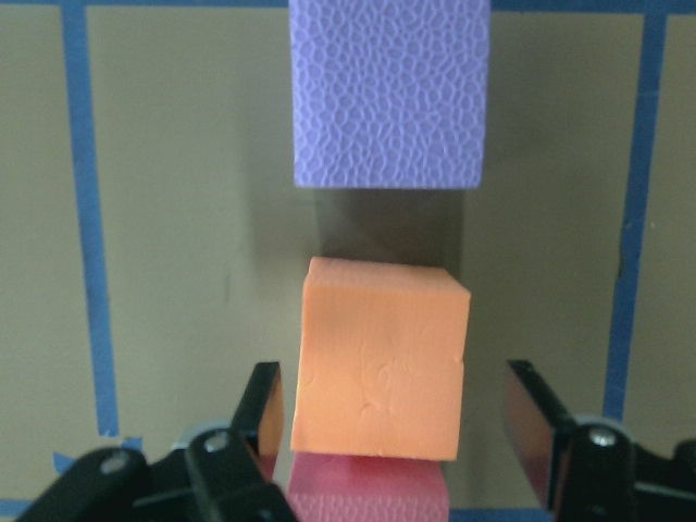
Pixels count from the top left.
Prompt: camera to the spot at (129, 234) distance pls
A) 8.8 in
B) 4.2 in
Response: A

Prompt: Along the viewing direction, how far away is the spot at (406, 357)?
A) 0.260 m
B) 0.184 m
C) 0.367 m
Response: B

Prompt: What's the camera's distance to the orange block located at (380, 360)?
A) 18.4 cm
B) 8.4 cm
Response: A

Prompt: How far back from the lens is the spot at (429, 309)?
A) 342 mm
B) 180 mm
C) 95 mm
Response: B

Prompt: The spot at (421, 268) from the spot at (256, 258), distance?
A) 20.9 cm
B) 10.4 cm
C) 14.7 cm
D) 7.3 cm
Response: D

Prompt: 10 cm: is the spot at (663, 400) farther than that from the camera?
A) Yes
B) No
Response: A

